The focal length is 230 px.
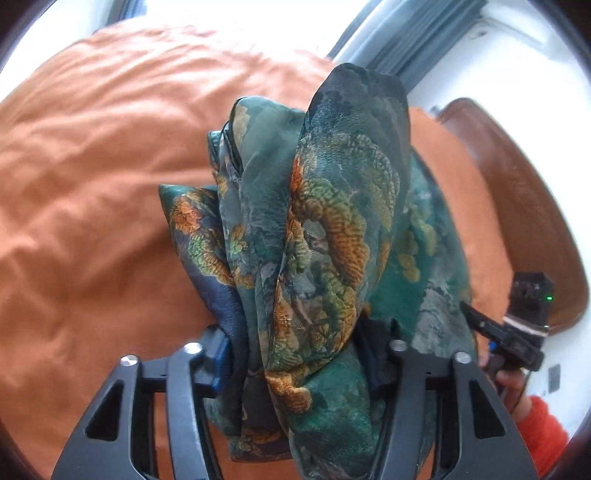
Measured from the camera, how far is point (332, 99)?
73 mm

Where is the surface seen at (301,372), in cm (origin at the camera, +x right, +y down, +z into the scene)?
(0.3, 4.5, 7.0)

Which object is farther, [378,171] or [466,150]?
[466,150]

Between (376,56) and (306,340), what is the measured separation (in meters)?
2.304

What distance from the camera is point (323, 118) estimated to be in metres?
0.074

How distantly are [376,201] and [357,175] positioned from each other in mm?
11

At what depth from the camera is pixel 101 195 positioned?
11.2cm

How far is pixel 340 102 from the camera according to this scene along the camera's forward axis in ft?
0.238

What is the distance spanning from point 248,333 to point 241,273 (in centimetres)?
2.6

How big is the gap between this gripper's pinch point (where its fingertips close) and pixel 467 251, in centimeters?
56.9

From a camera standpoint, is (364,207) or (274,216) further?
(274,216)

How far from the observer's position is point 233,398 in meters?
0.081

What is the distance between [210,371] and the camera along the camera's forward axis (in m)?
0.066

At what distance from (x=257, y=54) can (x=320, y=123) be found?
1.708ft

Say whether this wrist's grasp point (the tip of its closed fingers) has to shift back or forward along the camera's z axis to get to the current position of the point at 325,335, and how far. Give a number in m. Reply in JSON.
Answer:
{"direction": "back", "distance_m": 0.060}

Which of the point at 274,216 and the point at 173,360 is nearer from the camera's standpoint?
the point at 173,360

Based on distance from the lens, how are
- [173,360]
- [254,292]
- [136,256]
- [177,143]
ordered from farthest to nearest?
[177,143] → [136,256] → [254,292] → [173,360]

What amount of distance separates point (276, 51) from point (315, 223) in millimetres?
684

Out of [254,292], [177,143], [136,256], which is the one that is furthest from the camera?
[177,143]

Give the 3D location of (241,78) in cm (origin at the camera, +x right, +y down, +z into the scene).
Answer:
(-8.3, -26.3, 28.6)

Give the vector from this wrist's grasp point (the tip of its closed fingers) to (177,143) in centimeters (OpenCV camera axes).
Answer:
(-10.0, -12.1, 3.3)

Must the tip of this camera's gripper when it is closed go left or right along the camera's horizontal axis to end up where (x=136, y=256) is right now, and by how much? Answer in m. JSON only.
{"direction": "left", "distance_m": 0.096}

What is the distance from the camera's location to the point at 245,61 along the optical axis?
338 mm

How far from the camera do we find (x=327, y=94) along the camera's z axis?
0.239 feet

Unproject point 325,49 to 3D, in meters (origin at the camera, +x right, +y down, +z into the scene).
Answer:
(0.308, -1.885, 1.595)

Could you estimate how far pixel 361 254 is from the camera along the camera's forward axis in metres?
0.073

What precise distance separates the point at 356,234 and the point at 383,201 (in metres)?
0.018
